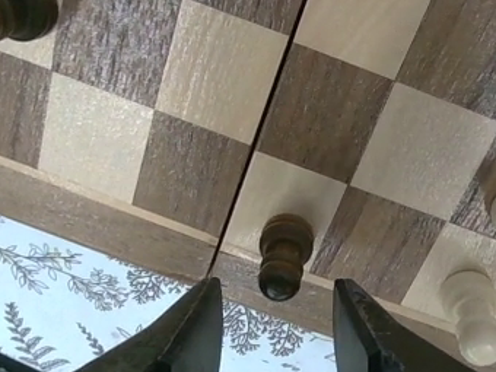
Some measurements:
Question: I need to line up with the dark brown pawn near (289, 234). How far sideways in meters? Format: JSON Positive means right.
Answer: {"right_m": 0.004}

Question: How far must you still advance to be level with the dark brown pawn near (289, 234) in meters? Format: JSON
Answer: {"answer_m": 0.018}

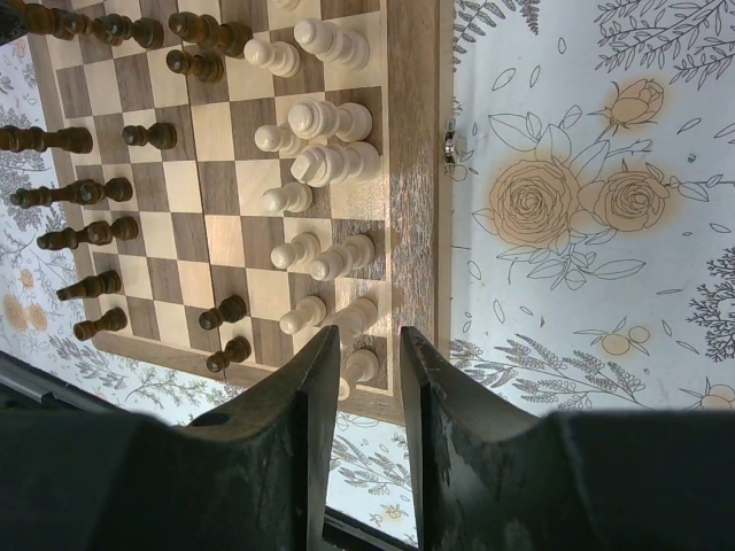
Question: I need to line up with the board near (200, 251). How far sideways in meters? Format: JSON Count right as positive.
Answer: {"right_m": -0.104}

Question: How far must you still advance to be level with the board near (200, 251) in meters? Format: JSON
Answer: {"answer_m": 0.112}

